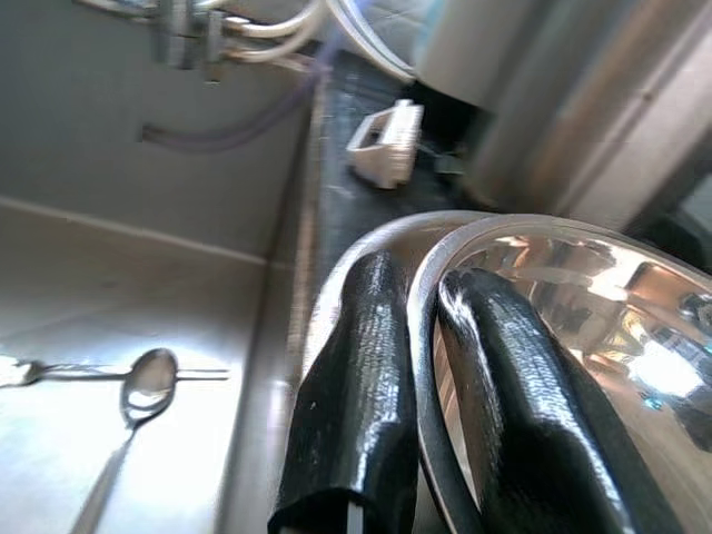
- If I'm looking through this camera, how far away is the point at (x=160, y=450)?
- 34.0 cm
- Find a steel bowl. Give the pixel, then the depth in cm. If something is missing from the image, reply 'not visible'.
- (x=580, y=300), 16.2 cm
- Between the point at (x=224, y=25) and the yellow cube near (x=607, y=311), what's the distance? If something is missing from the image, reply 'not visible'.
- not visible
